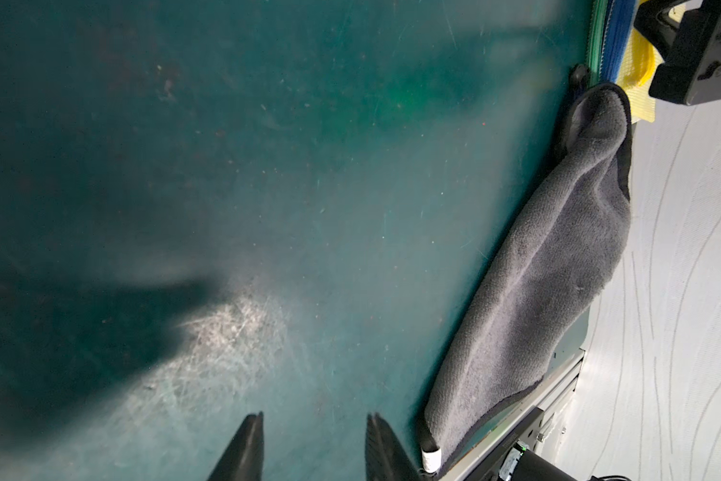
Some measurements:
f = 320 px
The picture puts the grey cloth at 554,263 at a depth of 27.1 cm.
